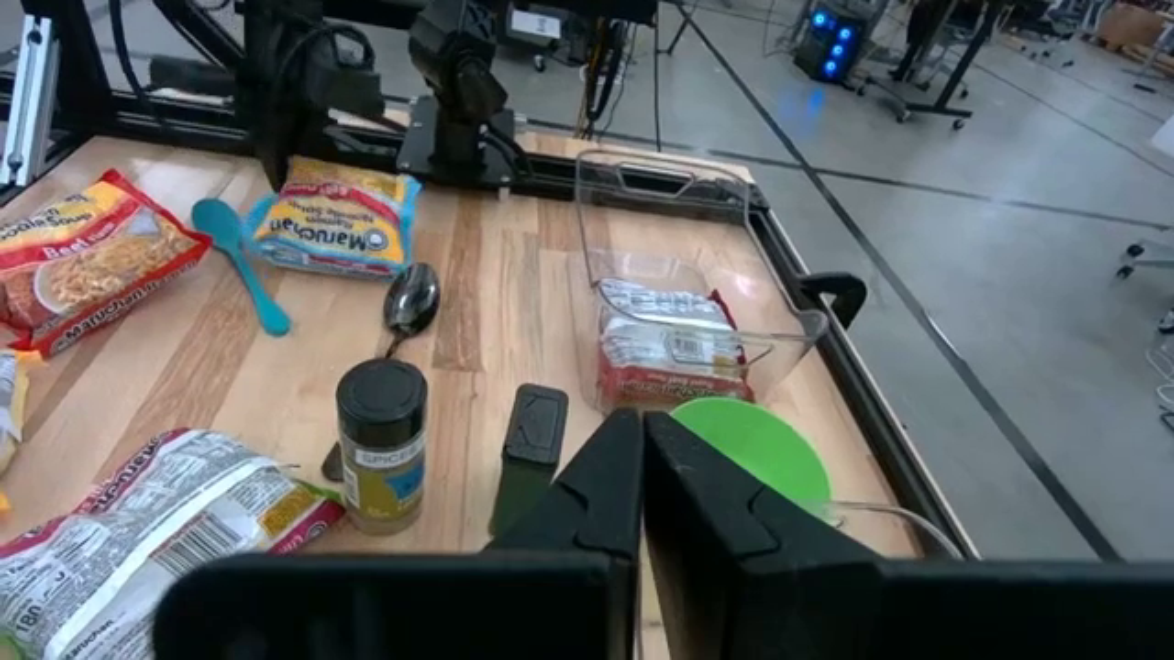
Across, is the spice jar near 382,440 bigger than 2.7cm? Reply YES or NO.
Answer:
YES.
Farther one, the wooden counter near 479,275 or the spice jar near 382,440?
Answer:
The wooden counter.
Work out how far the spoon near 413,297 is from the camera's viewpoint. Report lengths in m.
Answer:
0.486m.
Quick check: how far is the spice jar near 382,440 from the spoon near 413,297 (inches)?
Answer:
8.3in.
